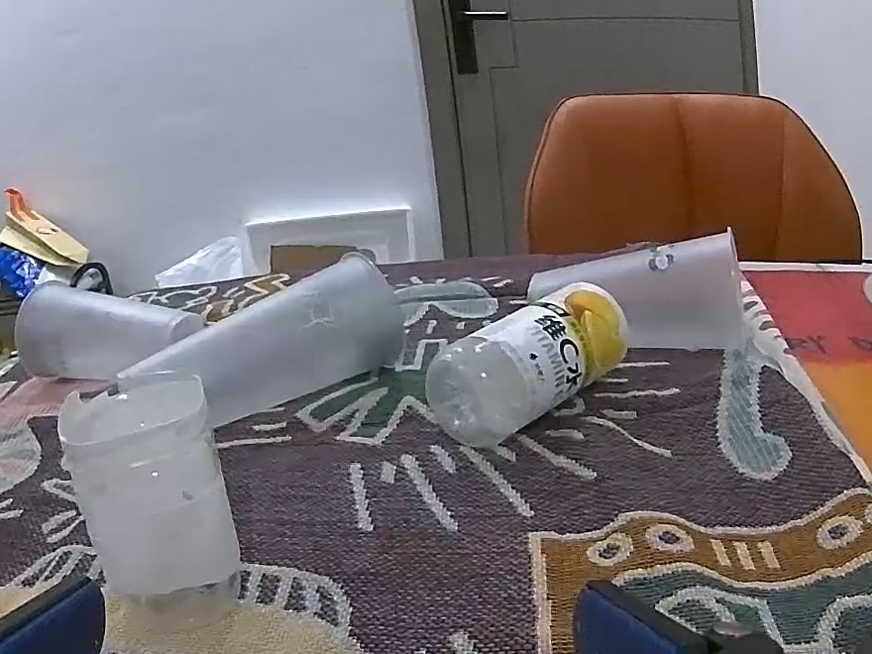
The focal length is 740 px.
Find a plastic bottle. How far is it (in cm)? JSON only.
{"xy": [523, 363], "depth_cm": 39.2}
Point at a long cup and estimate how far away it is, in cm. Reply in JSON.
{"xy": [337, 322], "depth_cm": 47.9}
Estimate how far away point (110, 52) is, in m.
1.83
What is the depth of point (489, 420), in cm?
39.7
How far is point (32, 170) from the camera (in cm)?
203.7
